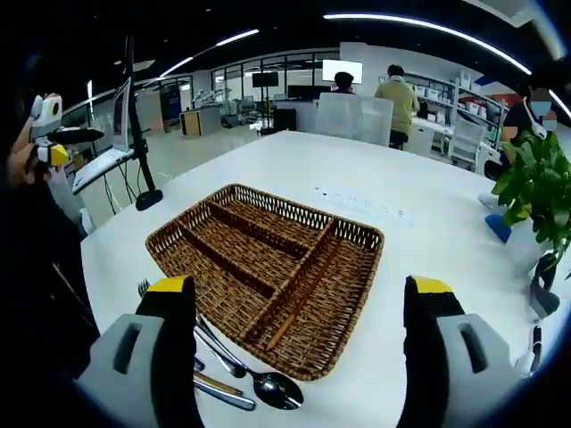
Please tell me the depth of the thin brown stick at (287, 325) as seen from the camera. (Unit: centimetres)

approximately 20 cm

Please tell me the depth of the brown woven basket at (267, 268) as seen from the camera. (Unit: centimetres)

approximately 29 cm

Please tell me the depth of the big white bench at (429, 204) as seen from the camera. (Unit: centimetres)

approximately 46 cm

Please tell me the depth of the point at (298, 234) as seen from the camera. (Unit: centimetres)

approximately 35 cm

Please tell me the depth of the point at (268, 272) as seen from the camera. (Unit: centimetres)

approximately 28 cm

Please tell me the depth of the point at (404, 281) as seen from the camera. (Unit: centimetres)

approximately 26 cm

